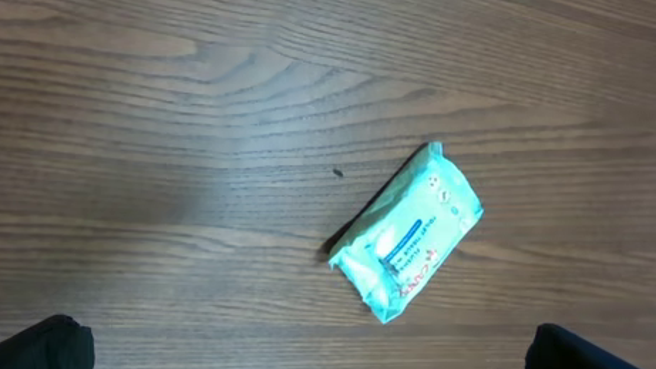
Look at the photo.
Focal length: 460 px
From this vantage point, how far off is the spot at pixel (x=376, y=97) (centimetres)?

35 cm.

Which of the spot at pixel (x=69, y=238) and the spot at pixel (x=505, y=248) is at the front, depth-wise?

The spot at pixel (x=69, y=238).

I'd like to know which is nearer the camera: the spot at pixel (x=47, y=40) or the spot at pixel (x=390, y=23).

The spot at pixel (x=47, y=40).

If you stretched a string from the spot at pixel (x=376, y=97) straight to the spot at pixel (x=47, y=40), how long would it be (centimetres)?

22 cm.

Distance of the spot at pixel (x=505, y=248) relative to the spot at pixel (x=390, y=23) (centimetres)?

22 cm.

More than 13 cm between the camera and the spot at pixel (x=154, y=314)? Yes or no?

Yes.

What's the distance from my viewpoint to the spot at pixel (x=246, y=265) (centimetres)?

33 cm.

